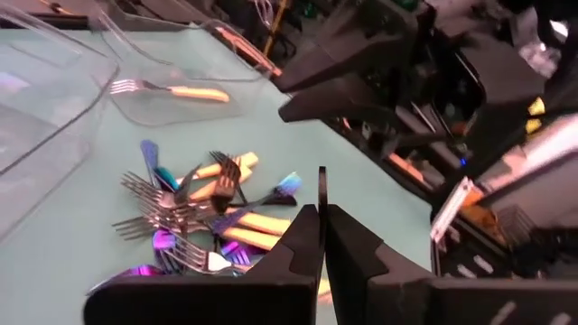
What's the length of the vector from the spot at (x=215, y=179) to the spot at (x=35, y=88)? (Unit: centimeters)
24.7 centimeters
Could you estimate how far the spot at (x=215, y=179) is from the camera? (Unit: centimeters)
40.3 centimeters
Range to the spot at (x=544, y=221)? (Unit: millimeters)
1087 millimeters
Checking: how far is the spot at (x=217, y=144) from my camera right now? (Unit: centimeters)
46.0 centimeters
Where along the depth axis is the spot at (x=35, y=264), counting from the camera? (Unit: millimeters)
235 millimeters
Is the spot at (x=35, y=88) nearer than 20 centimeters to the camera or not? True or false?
false
